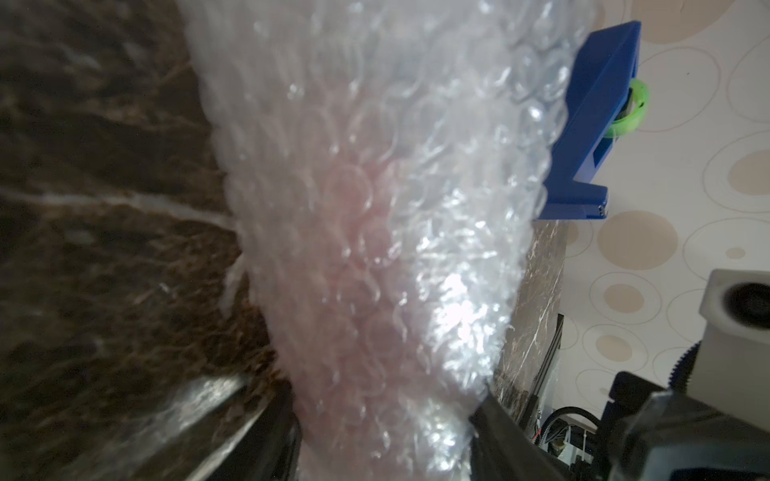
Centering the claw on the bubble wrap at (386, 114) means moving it zero centimetres right and eight centimetres up.
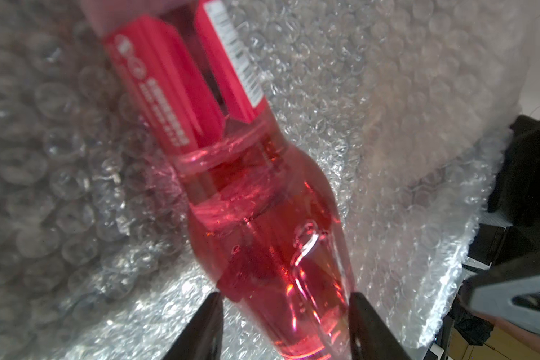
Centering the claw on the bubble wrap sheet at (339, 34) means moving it three centimetres right and nine centimetres up.
